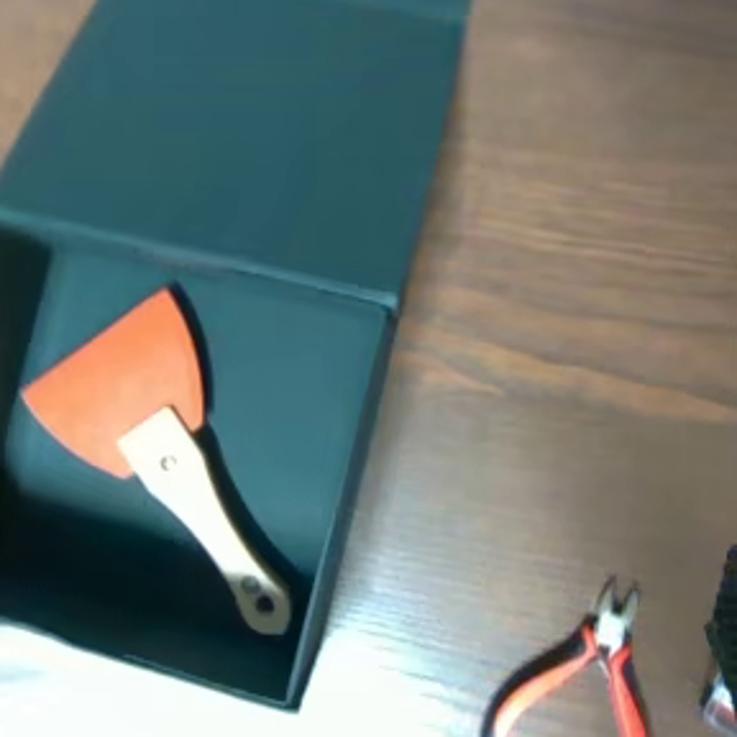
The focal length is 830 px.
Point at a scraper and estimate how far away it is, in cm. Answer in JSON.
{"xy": [116, 400], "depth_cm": 44.1}
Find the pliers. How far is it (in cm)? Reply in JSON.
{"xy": [600, 641], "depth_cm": 41.3}
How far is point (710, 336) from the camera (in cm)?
42.0
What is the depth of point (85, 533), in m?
0.45
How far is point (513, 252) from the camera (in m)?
0.44
